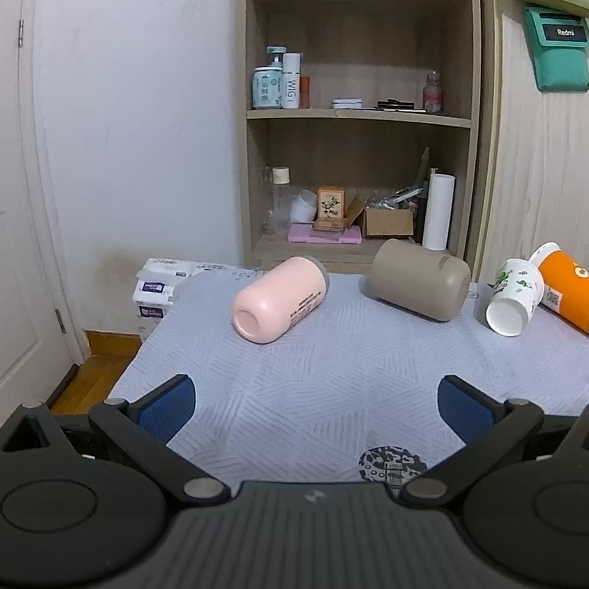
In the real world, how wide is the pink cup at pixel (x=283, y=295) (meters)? 0.058 m
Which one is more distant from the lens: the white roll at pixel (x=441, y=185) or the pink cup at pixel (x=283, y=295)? The white roll
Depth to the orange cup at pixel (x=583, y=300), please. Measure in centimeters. 38.7 cm
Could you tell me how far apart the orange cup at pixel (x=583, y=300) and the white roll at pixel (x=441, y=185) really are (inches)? 19.0 in
